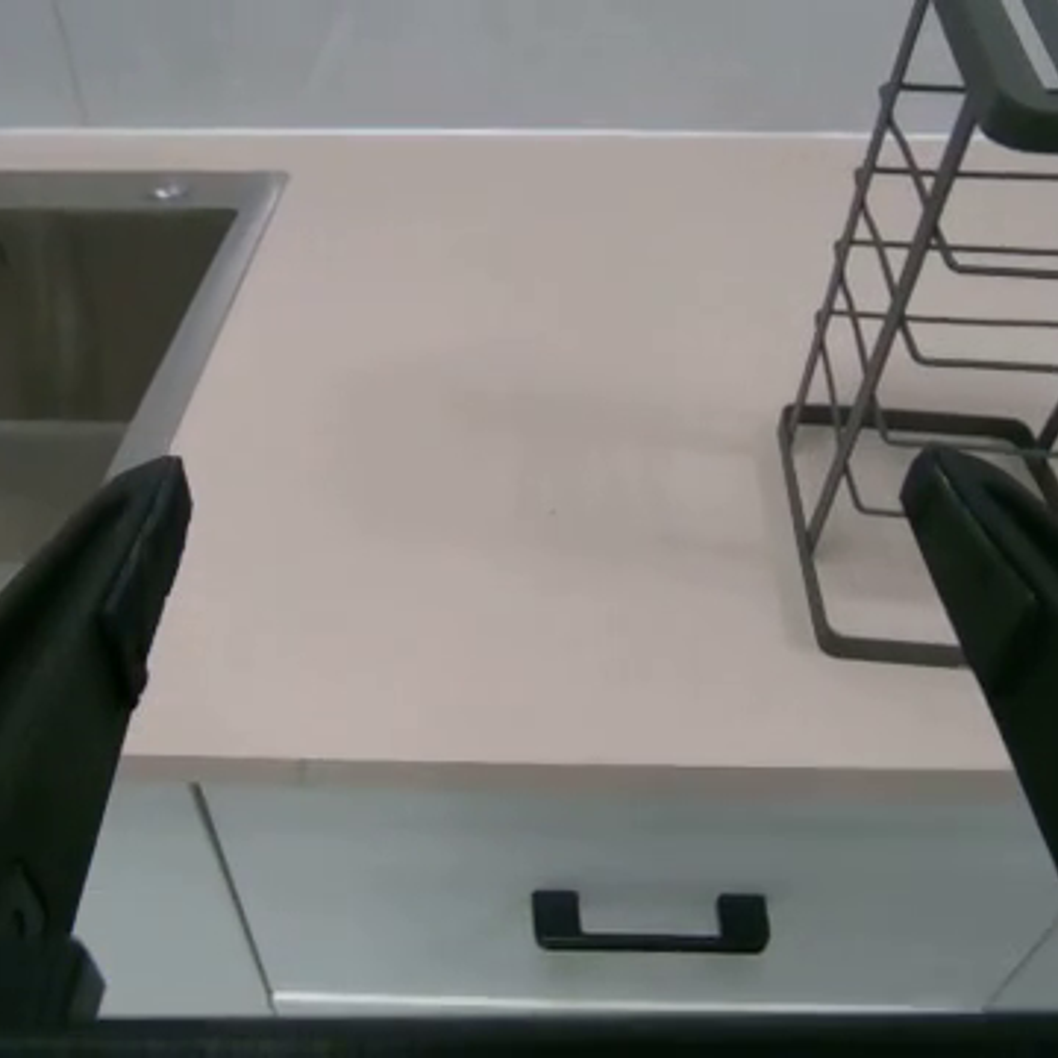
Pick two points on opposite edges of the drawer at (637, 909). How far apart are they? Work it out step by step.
Real span ≈ 35.5 cm
Edge pixels: (242, 898), (1053, 921)
Span in the image = √((1053 − 242)² + (921 − 898)²) = 811 px
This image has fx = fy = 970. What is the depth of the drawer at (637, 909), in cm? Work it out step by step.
Distance = focal length × real span / span in the image = 970 × 35.5 / 811 = 42.5 cm
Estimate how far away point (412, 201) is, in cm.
64.6
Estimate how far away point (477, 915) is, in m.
0.42
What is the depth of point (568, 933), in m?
0.41
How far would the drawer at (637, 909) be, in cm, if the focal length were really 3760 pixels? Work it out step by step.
Distance = focal length × real span / span in the image = 3760 × 35.5 / 811 = 164.6 cm
